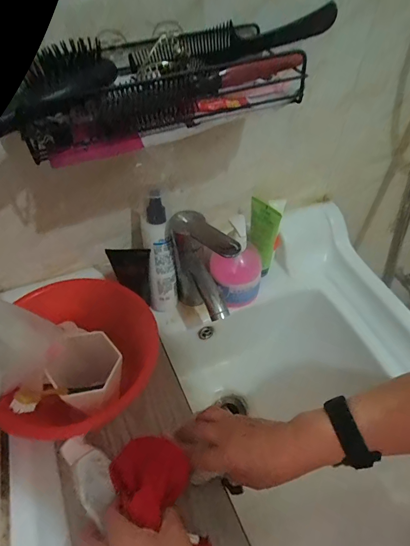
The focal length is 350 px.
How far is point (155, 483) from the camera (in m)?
0.35
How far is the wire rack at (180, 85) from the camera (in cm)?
33.6
